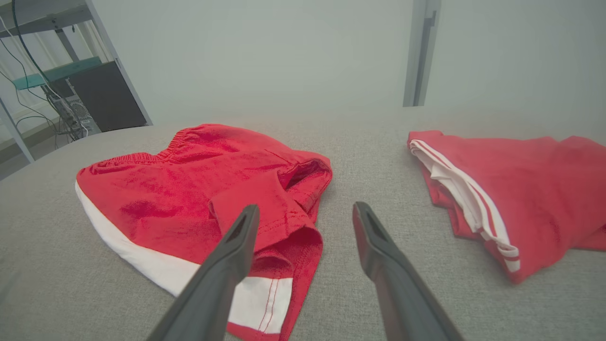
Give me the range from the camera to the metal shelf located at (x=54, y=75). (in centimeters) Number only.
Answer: 93.2
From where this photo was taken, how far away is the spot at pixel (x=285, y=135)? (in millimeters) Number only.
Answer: 390
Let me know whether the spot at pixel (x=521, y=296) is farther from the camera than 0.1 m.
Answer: yes
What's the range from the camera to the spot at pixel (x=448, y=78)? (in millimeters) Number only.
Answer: 658
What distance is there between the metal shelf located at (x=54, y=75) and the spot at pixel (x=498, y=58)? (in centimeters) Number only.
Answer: 162.0
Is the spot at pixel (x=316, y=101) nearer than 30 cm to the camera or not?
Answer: no
